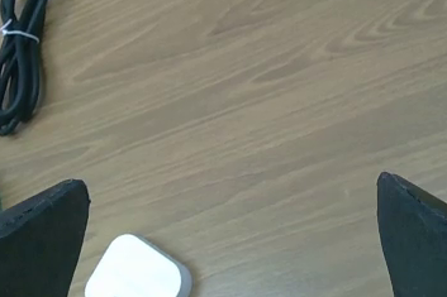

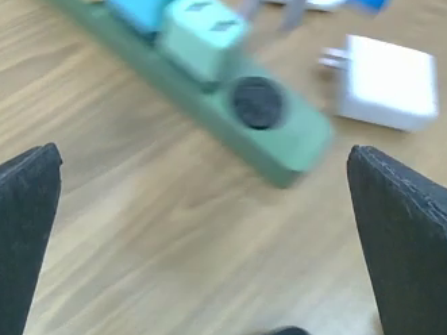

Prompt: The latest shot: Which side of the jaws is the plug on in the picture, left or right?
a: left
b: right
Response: b: right

